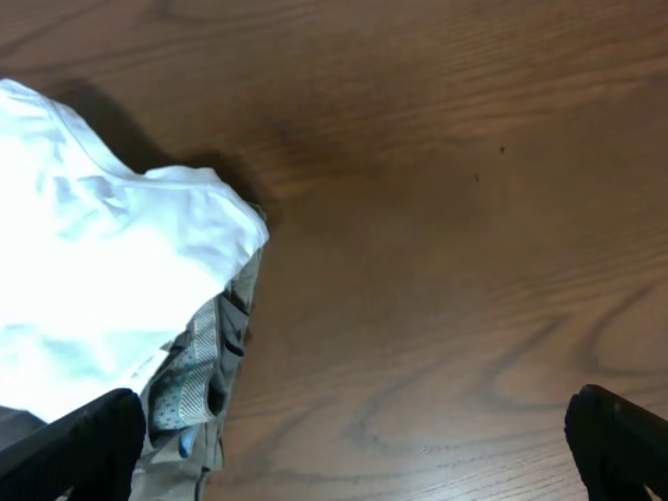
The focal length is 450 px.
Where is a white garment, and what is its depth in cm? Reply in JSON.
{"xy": [73, 252], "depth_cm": 31.1}
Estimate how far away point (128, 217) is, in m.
0.32
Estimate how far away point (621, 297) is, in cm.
39.7
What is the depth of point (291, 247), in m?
0.42
